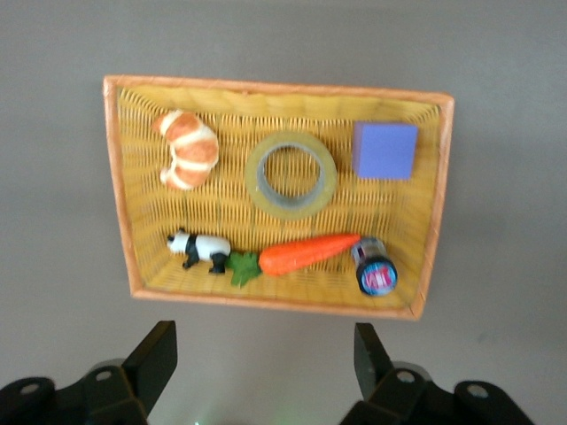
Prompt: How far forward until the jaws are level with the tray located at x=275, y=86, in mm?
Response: 232 millimeters

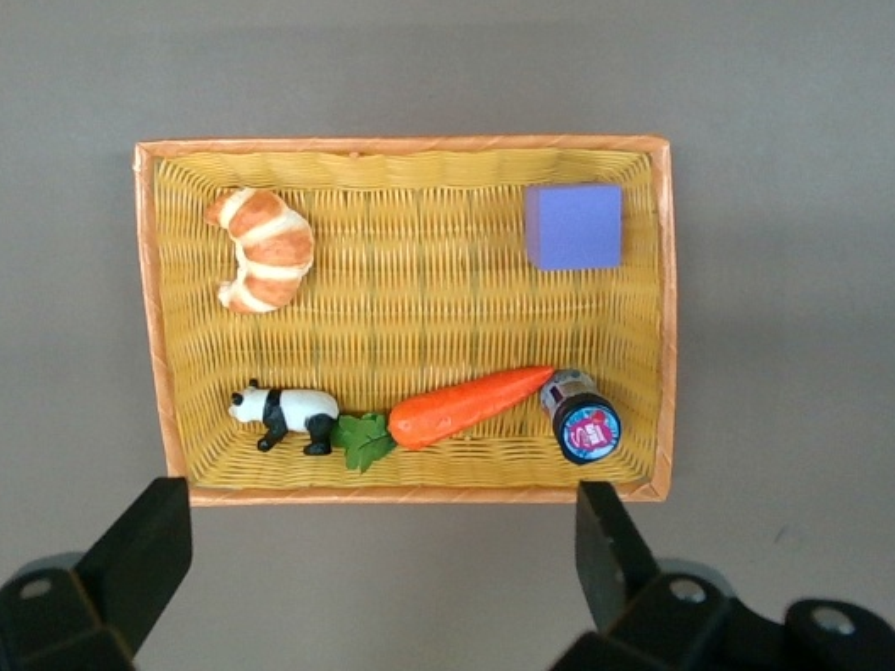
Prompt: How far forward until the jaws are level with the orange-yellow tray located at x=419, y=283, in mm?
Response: 391 millimeters

